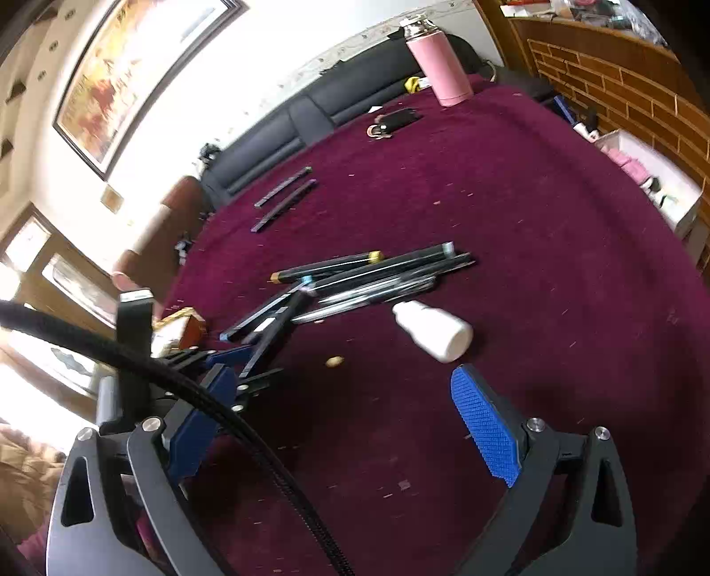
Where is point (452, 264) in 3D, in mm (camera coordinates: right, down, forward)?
(89, -23, 207)

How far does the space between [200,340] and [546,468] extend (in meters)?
0.435

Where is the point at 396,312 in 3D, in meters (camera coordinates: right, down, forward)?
(0.044, 0.015, 0.216)

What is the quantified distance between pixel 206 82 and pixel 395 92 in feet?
3.819

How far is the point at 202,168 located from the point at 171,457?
1959 mm

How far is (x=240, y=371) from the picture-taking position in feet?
0.890

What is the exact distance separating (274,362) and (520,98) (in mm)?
505

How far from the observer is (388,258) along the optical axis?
0.264m

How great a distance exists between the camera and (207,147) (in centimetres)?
148.7

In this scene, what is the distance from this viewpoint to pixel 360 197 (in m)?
0.356

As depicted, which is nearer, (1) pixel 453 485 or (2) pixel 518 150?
(1) pixel 453 485

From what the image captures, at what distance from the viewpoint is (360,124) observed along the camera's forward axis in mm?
528

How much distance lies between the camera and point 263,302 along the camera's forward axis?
34.6 centimetres

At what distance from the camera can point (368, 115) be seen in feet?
1.751

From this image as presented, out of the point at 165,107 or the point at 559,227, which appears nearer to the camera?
the point at 559,227

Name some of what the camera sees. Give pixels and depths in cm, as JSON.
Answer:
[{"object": "bottle", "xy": [433, 329], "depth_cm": 17.0}]

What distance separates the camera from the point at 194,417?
75 millimetres

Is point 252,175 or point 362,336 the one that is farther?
point 252,175
